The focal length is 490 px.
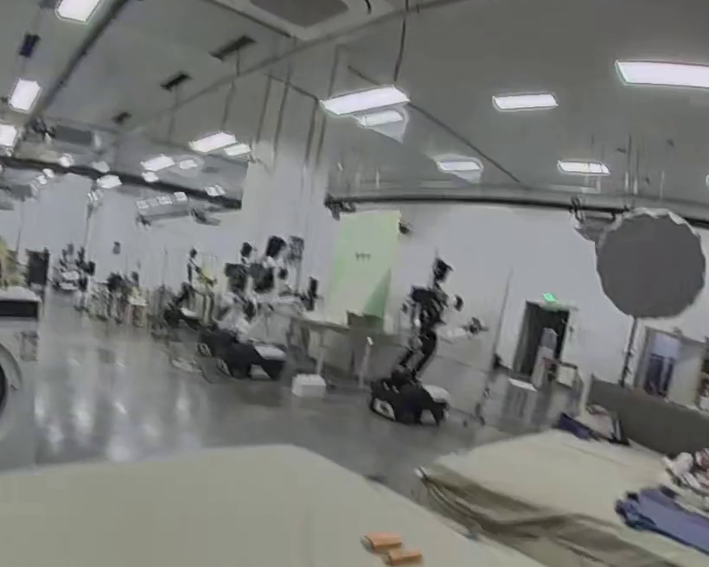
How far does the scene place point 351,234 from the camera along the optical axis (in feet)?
20.374

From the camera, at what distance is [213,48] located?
796.6 centimetres

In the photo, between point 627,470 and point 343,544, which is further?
point 627,470

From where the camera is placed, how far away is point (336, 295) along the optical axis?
6129 mm

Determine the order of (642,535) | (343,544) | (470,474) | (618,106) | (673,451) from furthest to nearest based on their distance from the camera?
(618,106), (673,451), (470,474), (642,535), (343,544)

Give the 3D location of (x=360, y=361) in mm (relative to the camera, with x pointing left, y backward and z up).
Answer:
(-86, -6117, -975)

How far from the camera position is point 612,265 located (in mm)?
3333

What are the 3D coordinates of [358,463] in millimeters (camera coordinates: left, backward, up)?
(-38, -2931, -1123)

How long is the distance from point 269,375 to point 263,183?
136.52 inches

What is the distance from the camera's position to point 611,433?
9.661 feet

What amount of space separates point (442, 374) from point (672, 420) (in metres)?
2.732

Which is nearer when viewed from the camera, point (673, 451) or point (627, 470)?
point (627, 470)

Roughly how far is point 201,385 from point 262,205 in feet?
12.162

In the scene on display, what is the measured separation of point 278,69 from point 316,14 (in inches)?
162.82

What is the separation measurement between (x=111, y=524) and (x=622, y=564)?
4.772ft

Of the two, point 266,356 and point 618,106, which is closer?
point 266,356

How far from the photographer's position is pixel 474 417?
495.8 cm

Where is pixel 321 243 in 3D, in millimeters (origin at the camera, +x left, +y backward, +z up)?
(534, -8131, 671)

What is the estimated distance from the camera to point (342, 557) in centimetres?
70.3

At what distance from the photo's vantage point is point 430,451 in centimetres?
350.2

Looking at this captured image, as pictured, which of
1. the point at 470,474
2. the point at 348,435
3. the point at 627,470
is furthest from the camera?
the point at 348,435

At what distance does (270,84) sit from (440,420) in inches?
231.92

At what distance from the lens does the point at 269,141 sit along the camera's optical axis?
7556 mm
